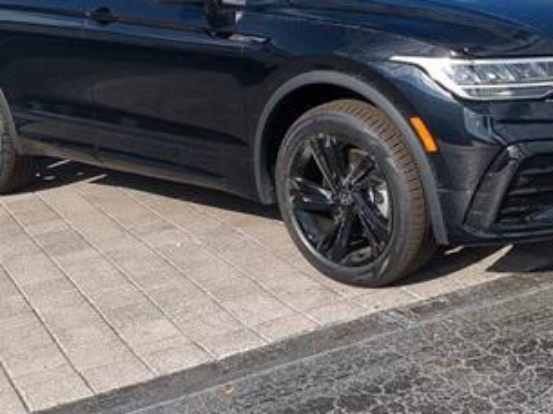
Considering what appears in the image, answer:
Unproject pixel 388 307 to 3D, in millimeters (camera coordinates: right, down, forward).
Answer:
(458, 407, 4355)

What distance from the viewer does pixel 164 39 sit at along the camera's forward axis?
5.06 metres

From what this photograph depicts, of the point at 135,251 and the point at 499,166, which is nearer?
the point at 499,166

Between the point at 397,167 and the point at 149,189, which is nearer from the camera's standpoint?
the point at 397,167

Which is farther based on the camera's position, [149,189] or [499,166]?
[149,189]

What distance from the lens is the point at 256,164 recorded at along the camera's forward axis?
480 cm

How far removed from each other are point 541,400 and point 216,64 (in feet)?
7.13

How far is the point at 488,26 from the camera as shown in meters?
4.04

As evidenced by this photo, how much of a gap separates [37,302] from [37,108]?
1.57 m

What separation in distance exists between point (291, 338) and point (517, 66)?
4.46 ft

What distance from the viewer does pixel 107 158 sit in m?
5.72

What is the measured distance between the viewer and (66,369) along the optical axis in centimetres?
414

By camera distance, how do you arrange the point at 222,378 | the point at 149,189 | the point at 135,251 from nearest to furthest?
1. the point at 222,378
2. the point at 135,251
3. the point at 149,189

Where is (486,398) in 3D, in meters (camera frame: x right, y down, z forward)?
(0.69, 0.63, 3.53)

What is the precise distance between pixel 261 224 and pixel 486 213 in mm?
1769

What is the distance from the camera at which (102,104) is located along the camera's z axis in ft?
18.3

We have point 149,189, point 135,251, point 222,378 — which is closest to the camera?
point 222,378

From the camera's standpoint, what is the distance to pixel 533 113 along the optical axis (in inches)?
155

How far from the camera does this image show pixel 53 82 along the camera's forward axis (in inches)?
231

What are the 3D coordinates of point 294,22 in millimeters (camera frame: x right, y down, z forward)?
(77, -784, 4486)

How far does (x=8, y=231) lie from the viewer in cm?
603

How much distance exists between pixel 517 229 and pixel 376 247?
63cm

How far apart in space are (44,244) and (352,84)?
7.29 ft
